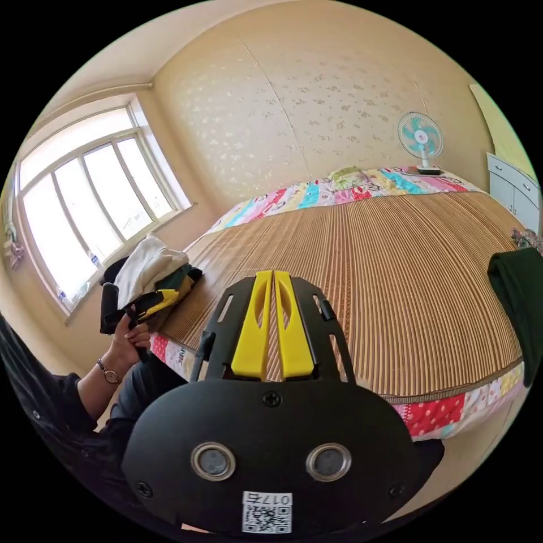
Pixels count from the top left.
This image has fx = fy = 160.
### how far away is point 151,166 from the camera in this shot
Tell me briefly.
Roughly 1.41 metres.

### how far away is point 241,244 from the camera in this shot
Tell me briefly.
Roughly 0.81 metres.

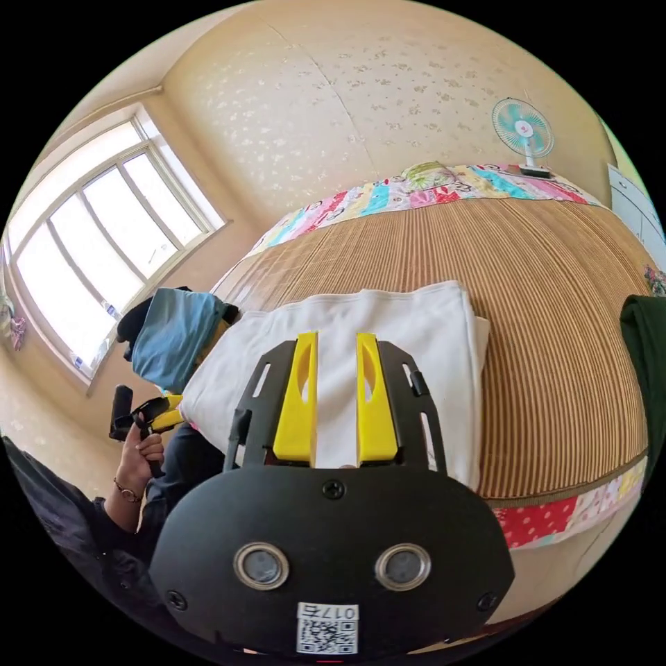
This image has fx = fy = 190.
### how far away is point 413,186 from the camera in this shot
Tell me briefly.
Roughly 0.86 metres.

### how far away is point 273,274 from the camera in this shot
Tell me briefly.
Roughly 0.74 metres.

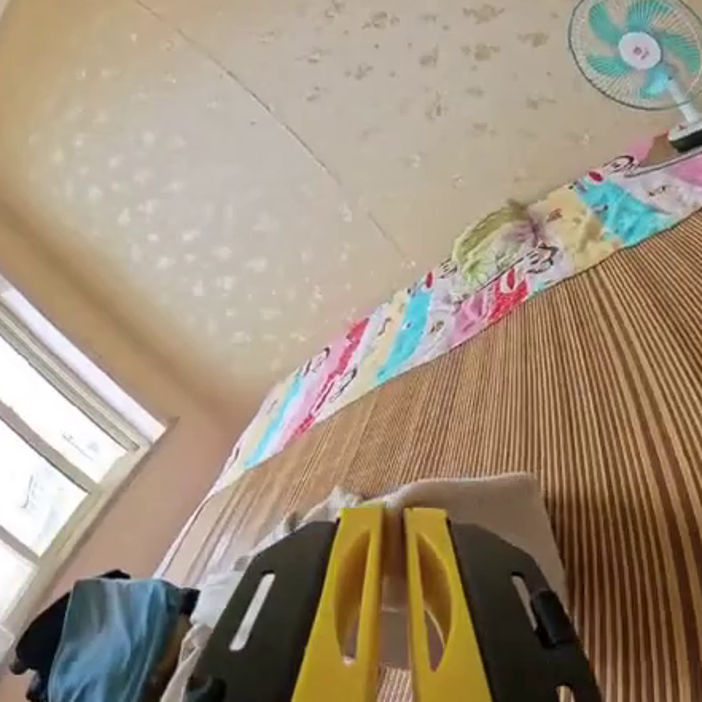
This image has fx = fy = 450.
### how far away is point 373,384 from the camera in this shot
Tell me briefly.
Roughly 1.21 metres.

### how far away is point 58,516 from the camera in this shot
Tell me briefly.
Roughly 1.87 metres.

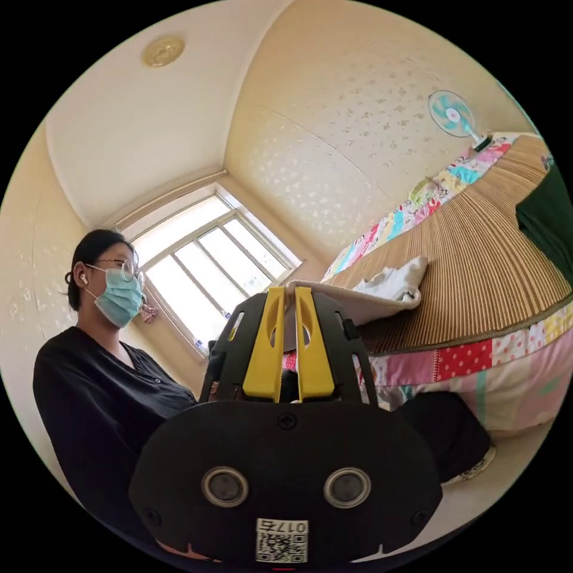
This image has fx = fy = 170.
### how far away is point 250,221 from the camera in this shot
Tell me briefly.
Roughly 2.65 metres.

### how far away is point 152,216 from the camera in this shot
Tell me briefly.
Roughly 2.02 metres.

